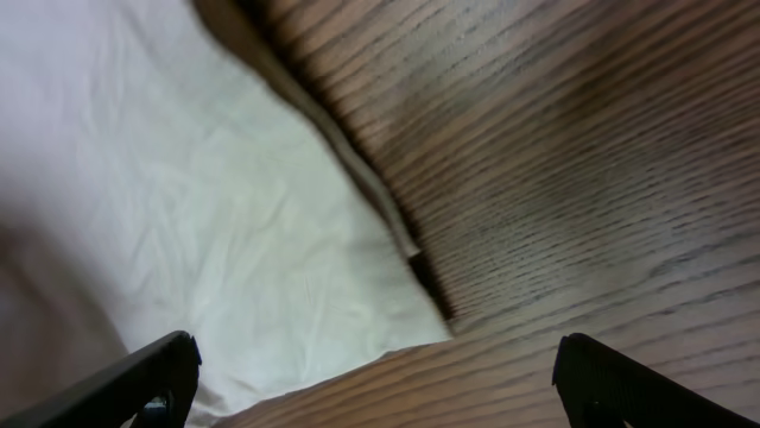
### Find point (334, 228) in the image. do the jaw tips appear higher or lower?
lower

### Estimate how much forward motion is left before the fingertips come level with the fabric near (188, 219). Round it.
13 cm

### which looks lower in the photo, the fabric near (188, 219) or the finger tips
the finger tips

